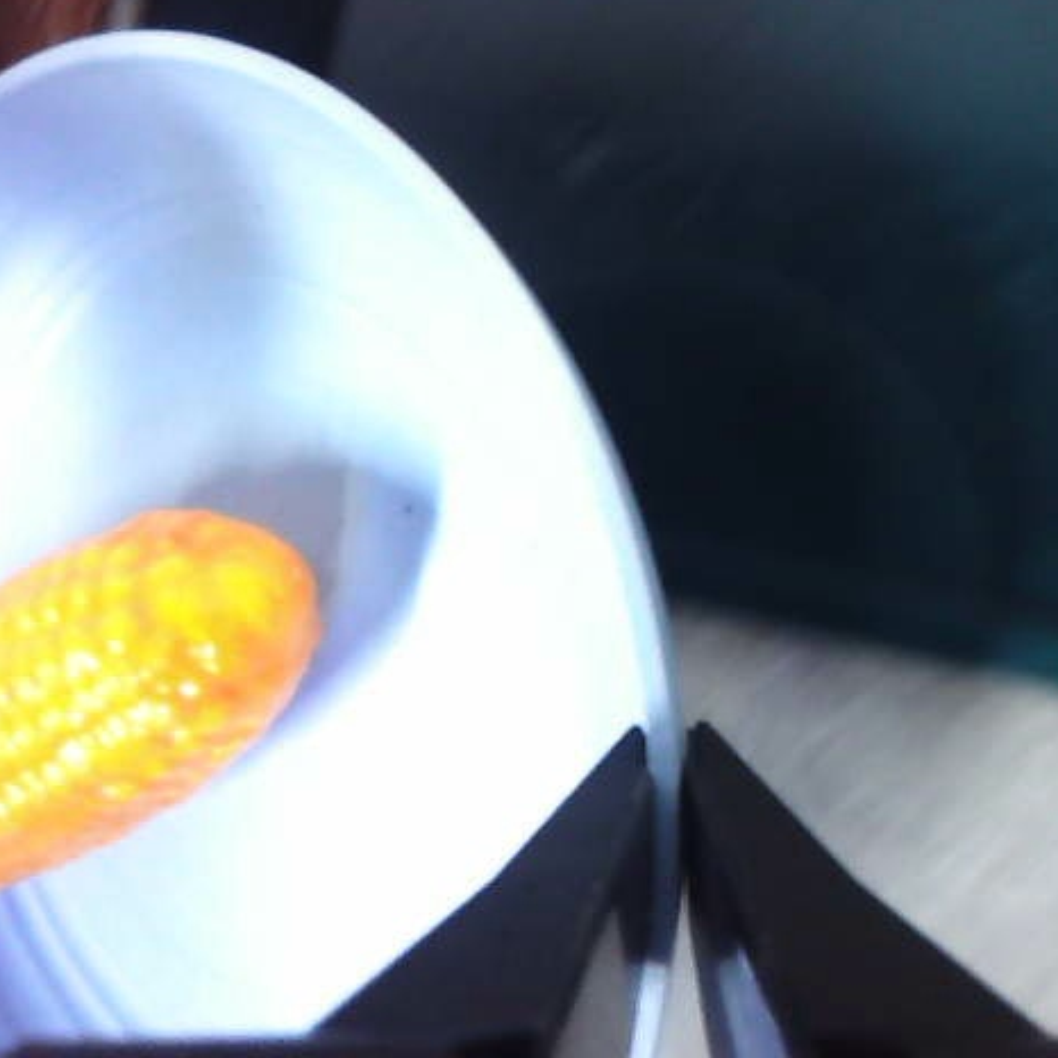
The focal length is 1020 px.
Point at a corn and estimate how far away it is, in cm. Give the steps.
Location: (103, 675)
Edge pixels: (23, 570), (160, 811)
Size in pixels = sqrt((160 - 23)^2 + (811 - 570)^2) = 277 px
Physical size: about 4.3 cm
Distance = focal length * physical size / size in pixels = 1020 * 4.3 / 277 = 15.8 cm
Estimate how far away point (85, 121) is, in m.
0.14
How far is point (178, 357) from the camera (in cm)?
15.7
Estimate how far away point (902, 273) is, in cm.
17.4
